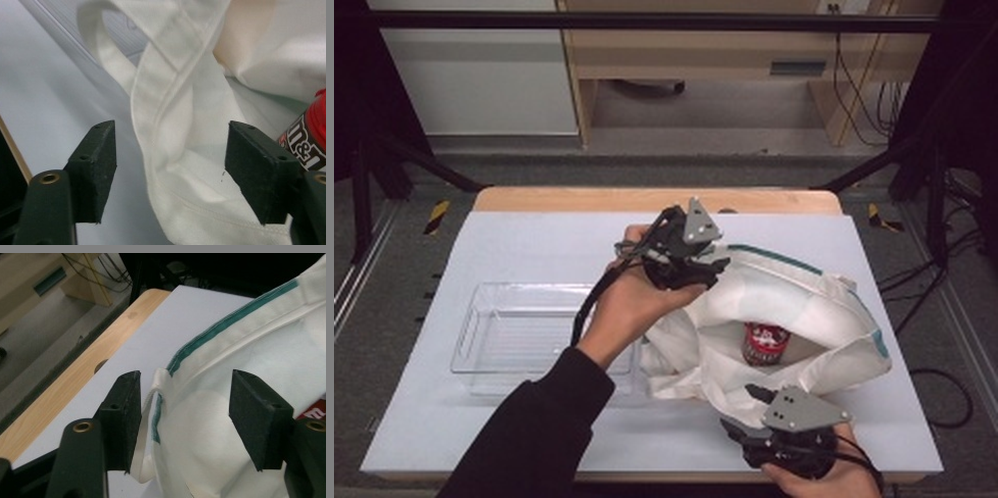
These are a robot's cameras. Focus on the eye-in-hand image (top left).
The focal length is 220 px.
[request] Check whether the distance from the camera to the spot at pixel (40, 70) exceeds 400 millimeters.
A. Yes B. No
[reply] B
[request] Are the camera and the spot at pixel (287, 37) separated by more than 500 millimeters?
A. No B. Yes
[reply] A
[request] Can you tell how far the spot at pixel (116, 185) is from the camera?
A. 786 millimeters B. 167 millimeters C. 77 millimeters D. 362 millimeters
[reply] B
[request] What distance separates the spot at pixel (171, 55) from the camera?
A. 1068 millimeters B. 528 millimeters C. 129 millimeters D. 261 millimeters
[reply] C
[request] Distance of the spot at pixel (276, 204) from camera < 49 millimeters?
A. Yes B. No
[reply] B
[request] How much distance lies between the spot at pixel (171, 55) and the spot at pixel (287, 37), point to point?
A. 87 millimeters B. 151 millimeters
[reply] B
[request] How far back from the lens is the spot at pixel (290, 114)?
A. 241 millimeters B. 120 millimeters
[reply] A
